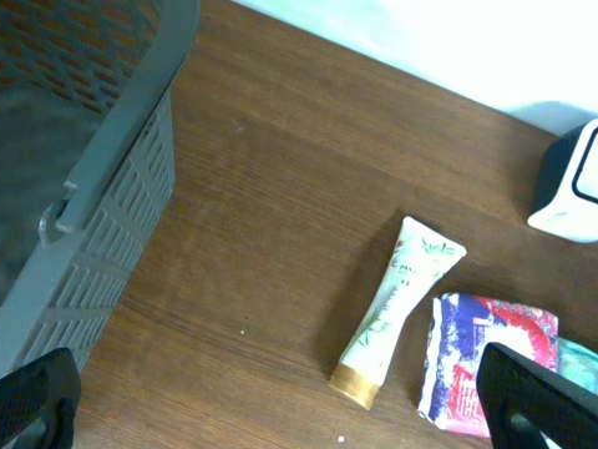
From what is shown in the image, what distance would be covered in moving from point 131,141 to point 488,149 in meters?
0.49

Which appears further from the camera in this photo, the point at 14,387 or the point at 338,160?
the point at 338,160

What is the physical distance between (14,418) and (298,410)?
0.40 metres

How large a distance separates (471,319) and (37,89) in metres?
0.53

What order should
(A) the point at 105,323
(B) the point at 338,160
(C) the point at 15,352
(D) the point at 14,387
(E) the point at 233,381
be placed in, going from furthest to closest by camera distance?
1. (B) the point at 338,160
2. (E) the point at 233,381
3. (A) the point at 105,323
4. (C) the point at 15,352
5. (D) the point at 14,387

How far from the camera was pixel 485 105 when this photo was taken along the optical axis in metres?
0.56

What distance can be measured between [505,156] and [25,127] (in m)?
0.58

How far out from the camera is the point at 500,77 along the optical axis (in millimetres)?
516

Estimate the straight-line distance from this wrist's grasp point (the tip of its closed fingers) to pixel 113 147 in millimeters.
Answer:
136

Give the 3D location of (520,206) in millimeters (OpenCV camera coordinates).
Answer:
(283, -23, 530)

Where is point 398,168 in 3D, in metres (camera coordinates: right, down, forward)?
(0.125, -0.070, 0.519)

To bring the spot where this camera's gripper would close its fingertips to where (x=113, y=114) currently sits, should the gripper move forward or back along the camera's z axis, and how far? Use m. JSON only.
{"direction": "forward", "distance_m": 0.090}

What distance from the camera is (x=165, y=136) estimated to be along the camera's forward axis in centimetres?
31.1

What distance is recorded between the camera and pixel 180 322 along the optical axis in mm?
437

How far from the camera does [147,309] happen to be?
43.5 centimetres

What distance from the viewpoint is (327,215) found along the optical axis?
1.610ft

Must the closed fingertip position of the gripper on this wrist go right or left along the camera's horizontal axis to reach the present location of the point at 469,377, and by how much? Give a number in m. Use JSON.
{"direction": "right", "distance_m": 0.173}

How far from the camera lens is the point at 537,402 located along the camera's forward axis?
7.4 centimetres

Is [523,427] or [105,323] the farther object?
[105,323]

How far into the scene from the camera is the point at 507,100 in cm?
54.6

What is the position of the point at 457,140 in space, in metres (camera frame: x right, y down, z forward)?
(0.209, -0.111, 0.541)

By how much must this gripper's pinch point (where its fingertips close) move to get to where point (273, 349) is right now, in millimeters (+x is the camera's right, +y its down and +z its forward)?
(-23, 104, 349)

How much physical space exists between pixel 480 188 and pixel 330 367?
29.4 cm

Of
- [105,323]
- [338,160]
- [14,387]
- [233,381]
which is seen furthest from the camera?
[338,160]

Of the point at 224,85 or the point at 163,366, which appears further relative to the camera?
the point at 224,85

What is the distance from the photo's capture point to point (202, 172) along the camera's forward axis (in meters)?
0.48
